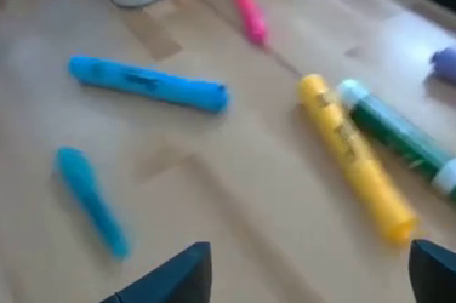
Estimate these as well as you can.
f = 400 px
Can you tell me which way the gripper should slide sideways to line up with the yellow marker at pixel 355,161?
Right
Would the fingertips overshoot the yellow marker at pixel 355,161 if the gripper advanced 20 cm? Yes or no?
Yes
